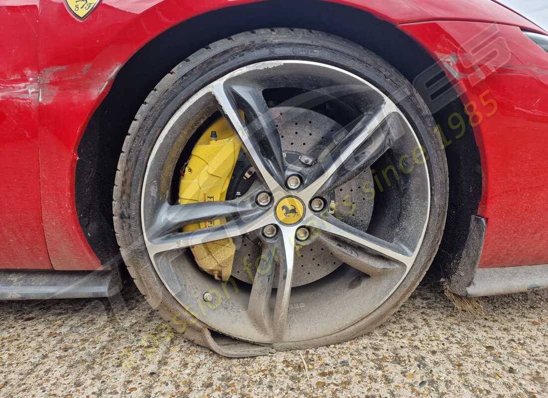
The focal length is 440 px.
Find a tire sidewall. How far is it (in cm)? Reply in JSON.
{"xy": [231, 62], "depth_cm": 82.1}
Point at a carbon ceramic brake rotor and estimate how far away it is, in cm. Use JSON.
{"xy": [345, 197], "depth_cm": 98.2}
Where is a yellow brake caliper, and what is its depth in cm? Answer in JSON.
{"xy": [211, 189], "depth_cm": 90.1}
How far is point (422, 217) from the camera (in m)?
0.900
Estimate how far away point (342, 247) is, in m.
0.909
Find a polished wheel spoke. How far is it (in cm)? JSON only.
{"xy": [208, 234], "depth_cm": 86.6}
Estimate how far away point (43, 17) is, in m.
0.781
